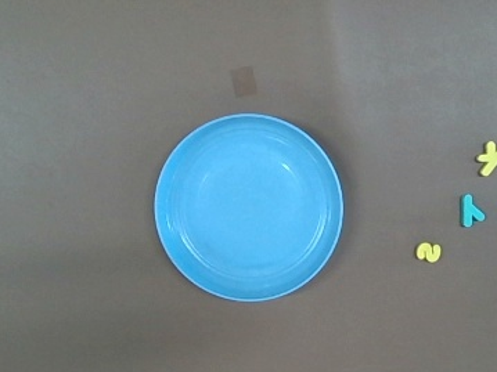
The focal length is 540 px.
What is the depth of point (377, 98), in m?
0.570
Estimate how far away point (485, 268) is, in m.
0.586
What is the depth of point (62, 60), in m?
0.574
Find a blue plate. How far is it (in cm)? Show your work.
Location: (247, 199)
Endpoints: (155, 207), (342, 207)
Apparent size = 342 - 155 = 187 px
Actual size ≈ 19.6 cm
Distance = focal length × actual size / apparent size = 540 × 19.6 / 187 = 56.6 cm
